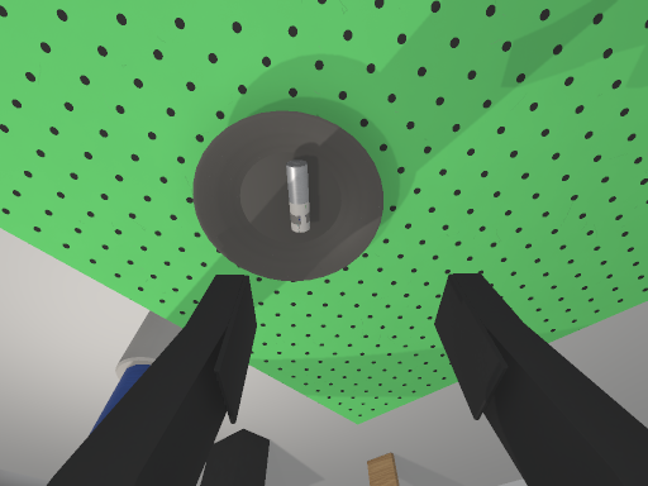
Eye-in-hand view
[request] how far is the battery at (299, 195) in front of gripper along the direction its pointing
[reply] 168 mm
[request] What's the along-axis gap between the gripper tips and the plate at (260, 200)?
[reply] 187 mm
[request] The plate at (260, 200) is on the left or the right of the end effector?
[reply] Left
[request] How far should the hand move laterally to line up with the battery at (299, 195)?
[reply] Left 27 mm
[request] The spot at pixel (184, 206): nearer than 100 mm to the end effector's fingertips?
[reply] No
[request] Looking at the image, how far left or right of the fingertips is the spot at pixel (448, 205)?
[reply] Right 119 mm
